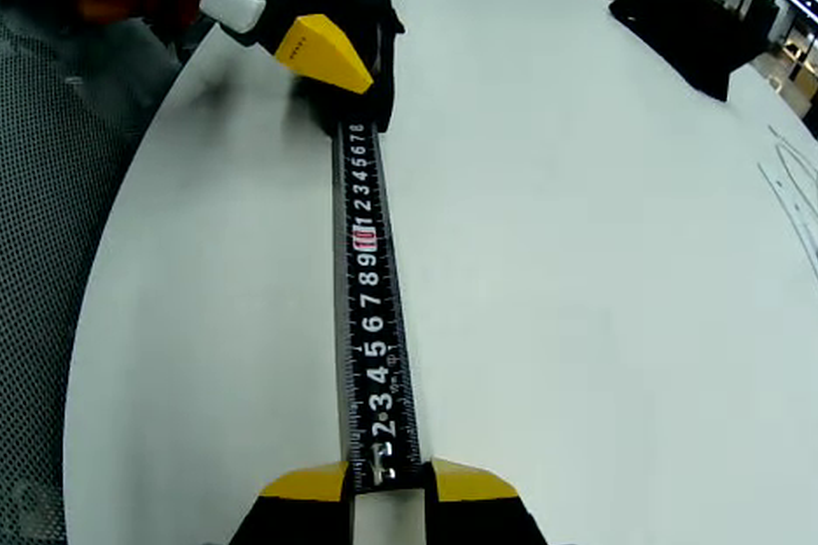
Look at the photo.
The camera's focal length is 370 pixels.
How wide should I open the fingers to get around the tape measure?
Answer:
24 millimetres
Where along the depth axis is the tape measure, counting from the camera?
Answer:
127 millimetres
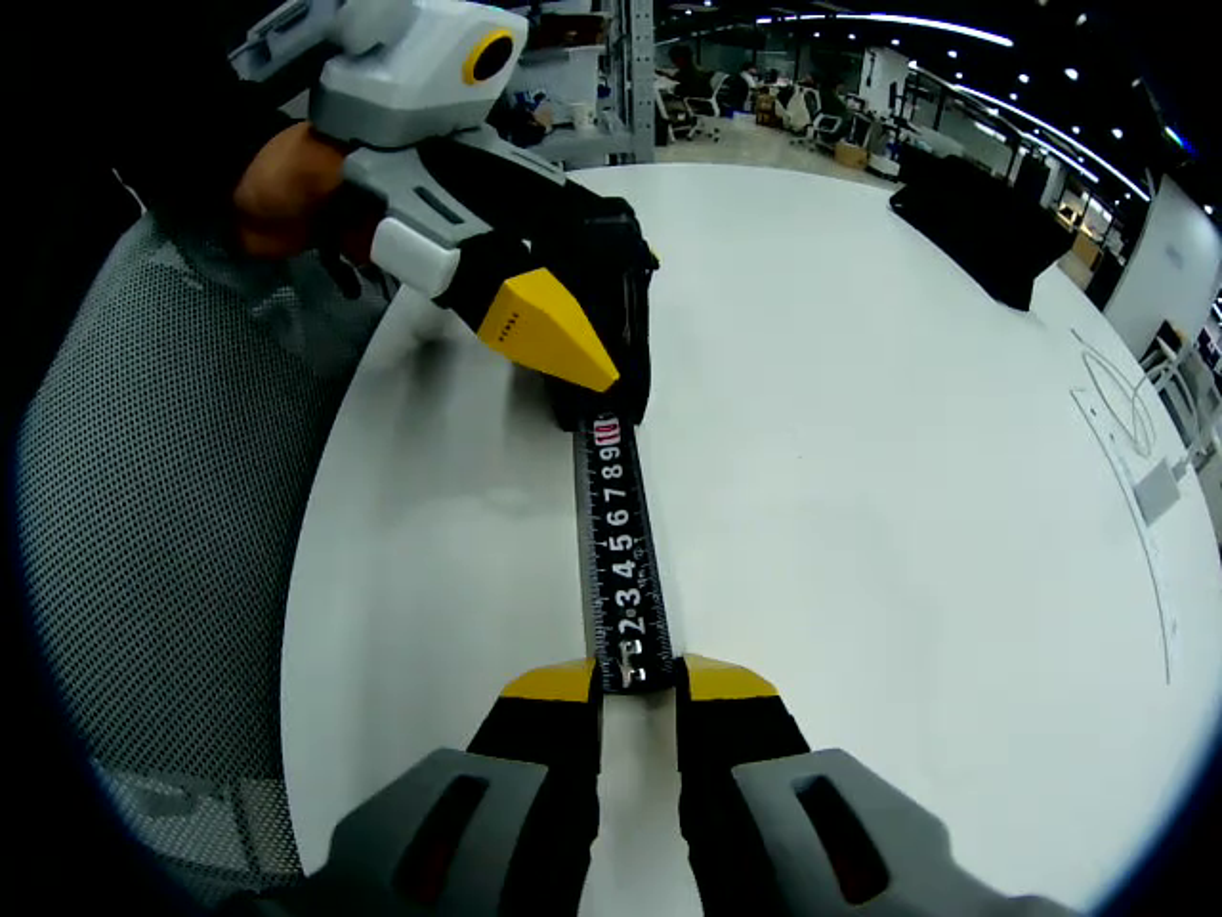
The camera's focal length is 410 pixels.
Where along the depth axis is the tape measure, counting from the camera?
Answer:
128 millimetres
